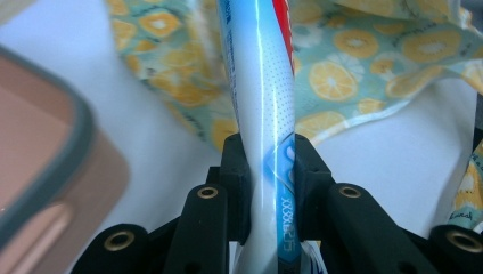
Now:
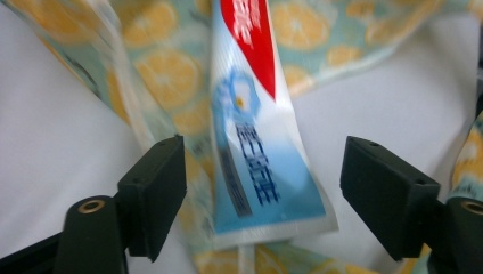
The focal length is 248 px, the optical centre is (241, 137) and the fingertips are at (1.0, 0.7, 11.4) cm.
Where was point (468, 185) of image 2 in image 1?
[469, 212]
